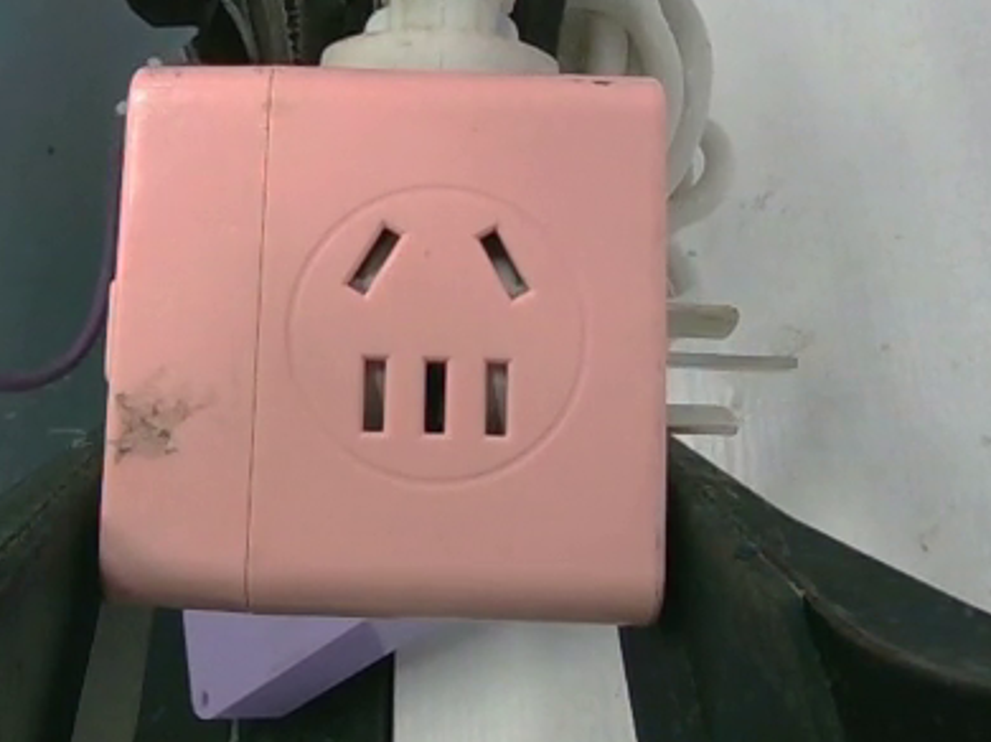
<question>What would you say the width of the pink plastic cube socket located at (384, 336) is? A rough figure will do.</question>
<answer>6 cm</answer>
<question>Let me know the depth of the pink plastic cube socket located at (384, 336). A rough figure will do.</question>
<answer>11 cm</answer>
